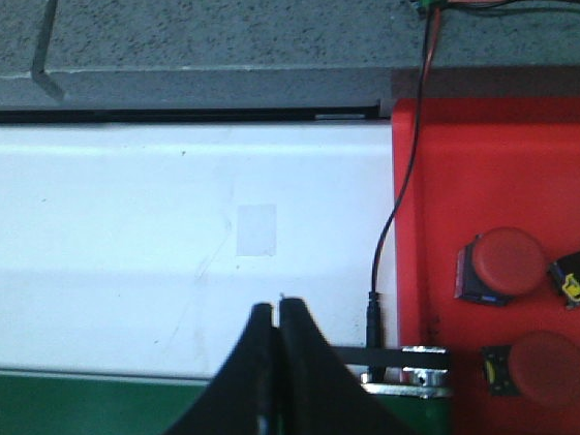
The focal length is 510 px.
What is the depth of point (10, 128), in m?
0.438
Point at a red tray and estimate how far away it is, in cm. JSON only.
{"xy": [502, 161], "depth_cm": 36.8}
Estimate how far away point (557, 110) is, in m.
0.349
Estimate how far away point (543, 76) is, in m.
0.303
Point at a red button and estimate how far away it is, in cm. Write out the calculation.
Pixel: (508, 257)
Edges: (509, 227), (509, 294)
Size in pixels = 294 - 227 = 67 px
Actual size ≈ 3.6 cm
Distance from the camera = focal length × actual size / size in pixels = 510 × 3.6 / 67 = 27.4 cm
